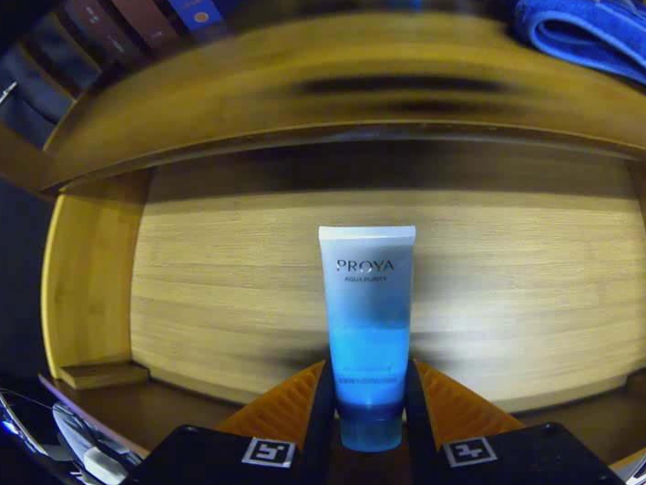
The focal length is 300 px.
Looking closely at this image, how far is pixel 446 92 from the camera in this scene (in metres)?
0.108

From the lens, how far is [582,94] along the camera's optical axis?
0.091 meters

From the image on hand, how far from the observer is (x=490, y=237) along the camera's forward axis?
0.508 ft

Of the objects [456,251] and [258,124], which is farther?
[456,251]

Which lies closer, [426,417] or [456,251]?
[426,417]

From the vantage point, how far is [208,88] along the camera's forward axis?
0.149 m

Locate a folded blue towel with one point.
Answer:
(602, 37)

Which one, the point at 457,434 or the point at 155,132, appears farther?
the point at 155,132

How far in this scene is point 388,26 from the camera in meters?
0.133

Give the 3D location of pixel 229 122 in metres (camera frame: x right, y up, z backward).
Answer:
(-0.048, 0.067, -0.131)

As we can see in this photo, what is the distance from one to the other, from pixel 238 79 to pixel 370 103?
0.086 metres

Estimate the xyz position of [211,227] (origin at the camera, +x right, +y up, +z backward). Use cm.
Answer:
(-7.8, 1.2, -19.9)

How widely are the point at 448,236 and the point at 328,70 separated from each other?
0.124 metres

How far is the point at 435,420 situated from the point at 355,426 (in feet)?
0.156

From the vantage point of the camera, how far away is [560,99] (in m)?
0.094

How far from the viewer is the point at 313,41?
14.1 cm

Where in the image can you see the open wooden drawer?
(538,283)

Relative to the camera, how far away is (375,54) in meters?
0.126

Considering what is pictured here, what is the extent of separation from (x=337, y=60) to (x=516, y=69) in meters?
0.094
